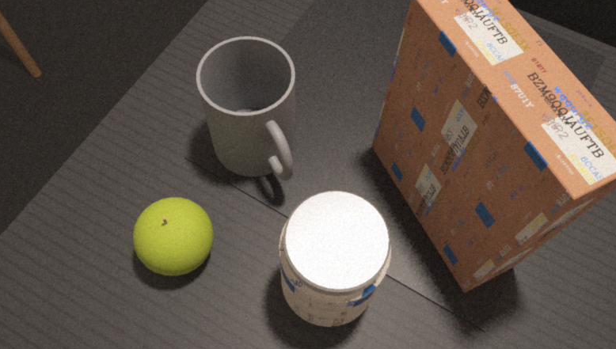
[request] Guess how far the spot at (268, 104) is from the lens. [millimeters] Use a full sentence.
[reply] From the viewpoint of this photo, the spot at (268, 104) is 553 mm away.
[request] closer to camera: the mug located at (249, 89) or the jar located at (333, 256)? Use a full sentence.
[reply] Comparing how far the mug located at (249, 89) and the jar located at (333, 256) are from the camera, the nearer is the jar.
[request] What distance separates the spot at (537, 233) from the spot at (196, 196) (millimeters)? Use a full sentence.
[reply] The straight-line distance between the spot at (537, 233) and the spot at (196, 196) is 317 mm.
